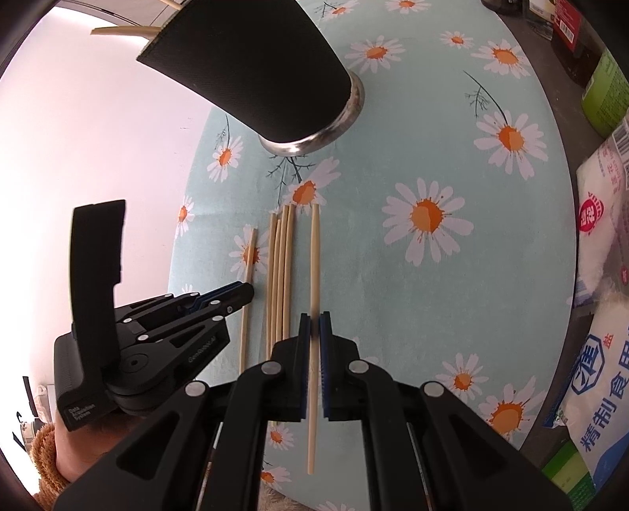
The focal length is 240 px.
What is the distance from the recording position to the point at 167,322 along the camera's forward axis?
16.5 cm

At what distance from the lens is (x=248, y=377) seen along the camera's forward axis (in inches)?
2.80

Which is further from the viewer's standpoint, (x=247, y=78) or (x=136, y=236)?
(x=136, y=236)

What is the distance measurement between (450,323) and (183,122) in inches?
63.98

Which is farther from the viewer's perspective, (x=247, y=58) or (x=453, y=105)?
(x=453, y=105)

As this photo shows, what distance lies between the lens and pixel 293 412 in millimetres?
65

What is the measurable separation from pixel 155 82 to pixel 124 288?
3.982 feet

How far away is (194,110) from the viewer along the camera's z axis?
1208mm

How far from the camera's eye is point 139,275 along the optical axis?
1.128 meters

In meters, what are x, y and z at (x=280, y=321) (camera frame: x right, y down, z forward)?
(-0.028, 0.054, 0.195)

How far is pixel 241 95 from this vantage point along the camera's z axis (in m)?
0.137

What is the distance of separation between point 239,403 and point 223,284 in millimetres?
191

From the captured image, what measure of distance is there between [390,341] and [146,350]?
0.501 ft

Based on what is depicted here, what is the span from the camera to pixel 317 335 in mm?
127

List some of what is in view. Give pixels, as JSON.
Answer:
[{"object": "fuzzy brown sleeve", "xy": [46, 453]}]

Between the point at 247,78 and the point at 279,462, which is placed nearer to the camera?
the point at 247,78

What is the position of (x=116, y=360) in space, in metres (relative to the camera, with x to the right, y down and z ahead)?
(-0.099, 0.052, 0.082)

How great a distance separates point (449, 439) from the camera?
43mm
